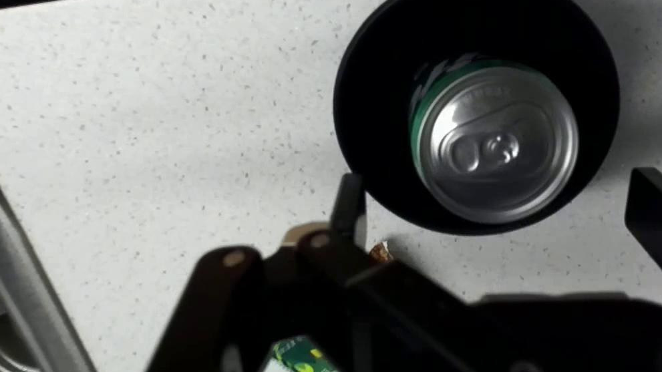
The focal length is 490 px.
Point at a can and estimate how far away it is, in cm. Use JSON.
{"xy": [494, 129], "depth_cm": 16.9}
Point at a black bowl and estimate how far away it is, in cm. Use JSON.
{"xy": [491, 12], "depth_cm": 21.5}
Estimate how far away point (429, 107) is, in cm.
17.4
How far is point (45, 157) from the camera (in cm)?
30.7
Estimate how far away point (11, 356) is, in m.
0.584
